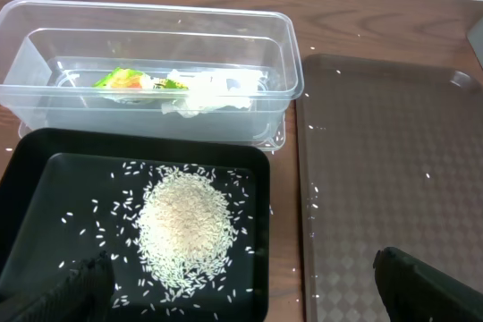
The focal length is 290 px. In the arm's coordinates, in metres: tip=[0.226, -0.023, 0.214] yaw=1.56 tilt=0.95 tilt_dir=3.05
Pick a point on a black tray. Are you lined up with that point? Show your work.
Black tray: at (64, 161)
Where the gripper would land if lowered straight down: (216, 299)
Error right in the picture ≈ -0.189 m
Error up in the picture ≈ 0.147 m
Picture right, in the arm's axes = (cos(yaw), sin(yaw)) = (cos(1.56), sin(1.56)) = (0.011, 1.000)
Picture up, in the arm's axes = (-sin(yaw), cos(yaw)) = (-1.000, 0.011)
Move = error right · picture right + error up · picture up = -0.189 · (0.011, 1.000) + 0.147 · (-1.000, 0.011) = (-0.149, -0.187) m
New position = tip + move = (0.226, -0.023) + (-0.149, -0.187) = (0.077, -0.210) m
Distance to move = √((-0.149)² + (-0.187)²) = 0.239 m
Lined up (within 0.02 m)? 0.239 ≥ 0.02, so no
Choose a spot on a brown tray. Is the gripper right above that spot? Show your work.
Brown tray: at (410, 168)
Where the gripper would land if lowered straight down: (216, 299)
Error right in the picture ≈ 0.250 m
Error up in the picture ≈ 0.160 m
Picture right, in the arm's axes = (cos(yaw), sin(yaw)) = (cos(1.56), sin(1.56)) = (0.011, 1.000)
Picture up, in the arm's axes = (-sin(yaw), cos(yaw)) = (-1.000, 0.011)
Move = error right · picture right + error up · picture up = 0.250 · (0.011, 1.000) + 0.160 · (-1.000, 0.011) = (-0.157, 0.252) m
New position = tip + move = (0.226, -0.023) + (-0.157, 0.252) = (0.069, 0.229) m
Distance to move = √((-0.157)² + 0.252²) = 0.297 m
Lined up (within 0.02 m)? 0.297 ≥ 0.02, so no
